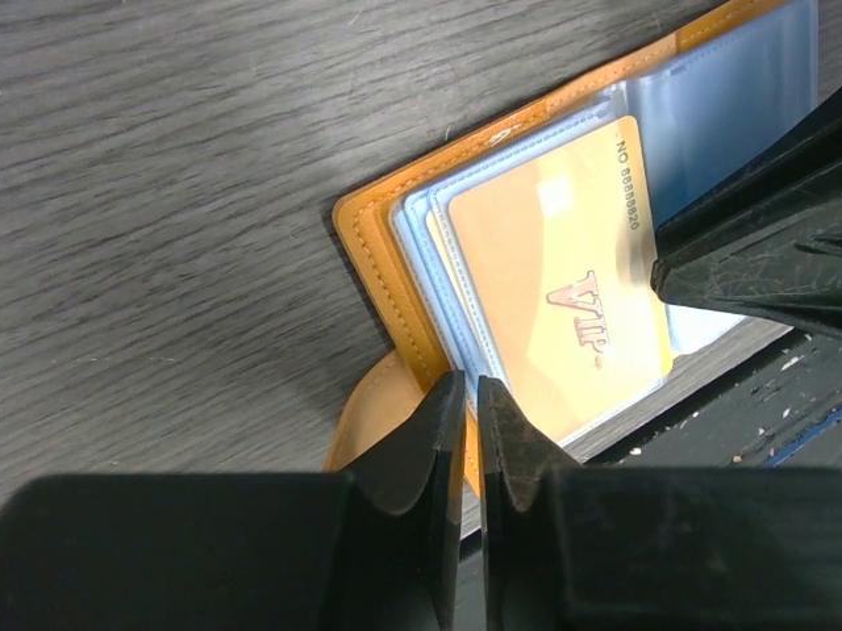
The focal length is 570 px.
- Suppose a robot drags the gold credit card at [554, 222] a little to the left. Relative to the image, is that toward the centre or away from the centre?
1) toward the centre 2) away from the centre
- 1
- Suppose the image were accidentally flipped top-to-bottom. On which side of centre would the gold credit card at [554, 222] then be, right or left?
1) left 2) right
- 2
